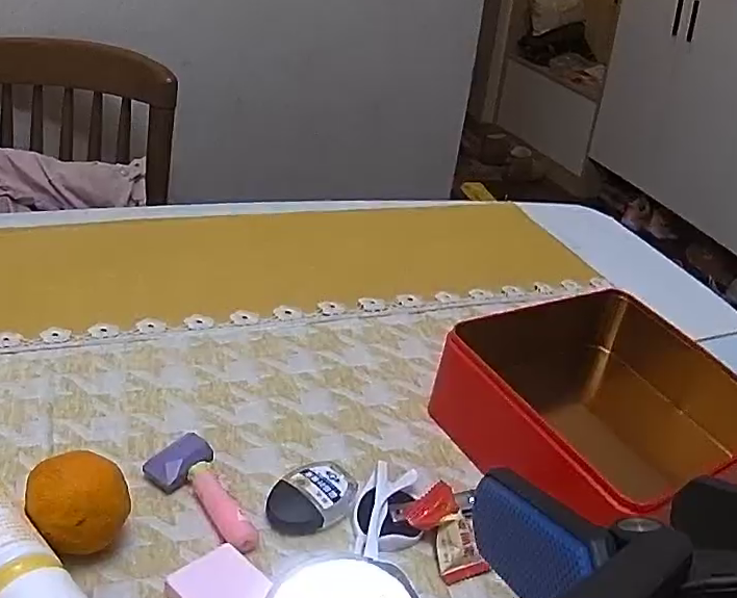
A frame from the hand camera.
Compare the depth of the surface at (195,273) and the surface at (376,23); which is closer to the camera? Tell me briefly.
Answer: the surface at (195,273)
Looking at this photo, what's the depth of the surface at (140,144)? Use feet. Answer in a sentence.
Answer: I'd estimate 4.0ft.
What depth would a depth sensor at the camera report for the surface at (664,159)? Use feet. Answer in a sentence.
Answer: It's roughly 8.5ft from the lens.
